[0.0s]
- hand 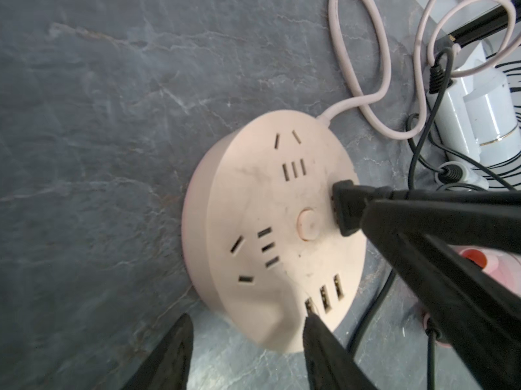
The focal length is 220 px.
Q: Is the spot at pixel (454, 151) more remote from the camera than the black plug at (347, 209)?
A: Yes
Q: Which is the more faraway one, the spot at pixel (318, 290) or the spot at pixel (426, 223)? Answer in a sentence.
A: Looking at the spot at pixel (318, 290) and the spot at pixel (426, 223), the one further back is the spot at pixel (318, 290).
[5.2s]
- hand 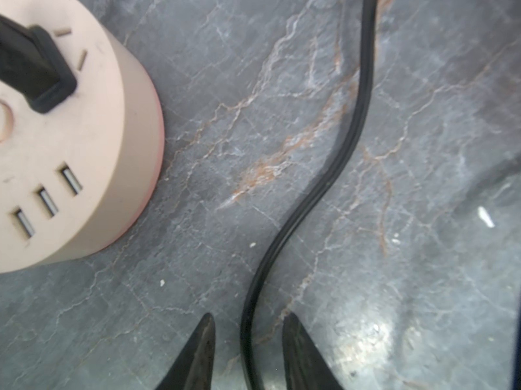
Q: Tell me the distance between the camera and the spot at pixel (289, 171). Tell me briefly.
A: The spot at pixel (289, 171) sits 101 millimeters from the camera.
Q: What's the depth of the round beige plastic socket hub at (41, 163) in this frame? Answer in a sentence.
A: The camera is separated from the round beige plastic socket hub at (41, 163) by 78 millimeters.
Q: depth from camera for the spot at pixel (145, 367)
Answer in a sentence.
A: Seen from the camera, the spot at pixel (145, 367) lies at a depth of 100 millimeters.
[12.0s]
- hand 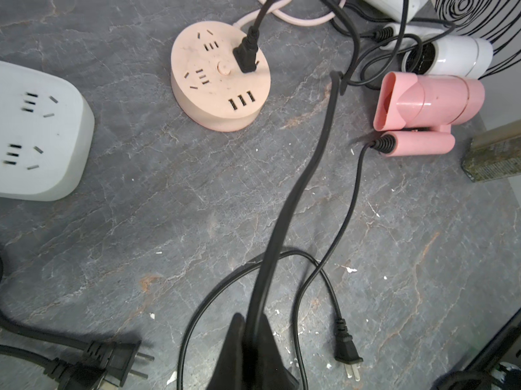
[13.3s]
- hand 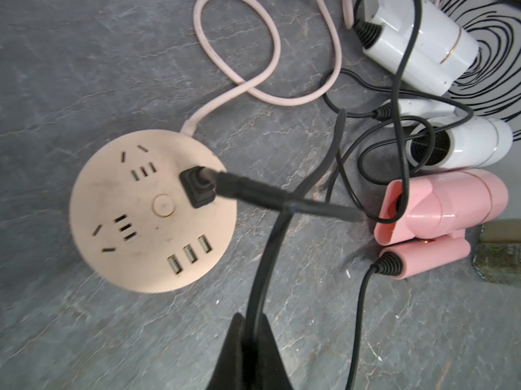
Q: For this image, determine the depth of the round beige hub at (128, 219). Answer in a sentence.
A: From where the picture was taken, the round beige hub at (128, 219) is about 141 millimeters away.
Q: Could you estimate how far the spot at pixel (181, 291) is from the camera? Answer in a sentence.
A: Measured from the camera, the spot at pixel (181, 291) is 172 millimeters away.
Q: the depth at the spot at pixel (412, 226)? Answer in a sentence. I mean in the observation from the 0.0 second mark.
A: The spot at pixel (412, 226) is at a depth of 88 millimeters.
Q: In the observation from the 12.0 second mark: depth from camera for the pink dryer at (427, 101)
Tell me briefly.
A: The depth of the pink dryer at (427, 101) is 301 millimeters.
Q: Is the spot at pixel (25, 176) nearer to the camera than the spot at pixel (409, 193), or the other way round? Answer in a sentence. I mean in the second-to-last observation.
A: Of the two, the spot at pixel (409, 193) and the spot at pixel (25, 176), the one nearest the camera is the spot at pixel (25, 176).
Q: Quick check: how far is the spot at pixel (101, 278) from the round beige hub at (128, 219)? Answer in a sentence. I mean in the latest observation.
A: The straight-line distance between the spot at pixel (101, 278) and the round beige hub at (128, 219) is 51 millimeters.
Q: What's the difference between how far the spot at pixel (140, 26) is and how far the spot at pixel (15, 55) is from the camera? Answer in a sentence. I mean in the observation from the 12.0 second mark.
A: Seen from the camera, the spot at pixel (140, 26) lies further off than the spot at pixel (15, 55) by about 47 millimeters.
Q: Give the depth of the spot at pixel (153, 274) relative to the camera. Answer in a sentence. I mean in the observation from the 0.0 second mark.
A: The spot at pixel (153, 274) has a depth from the camera of 92 millimeters.
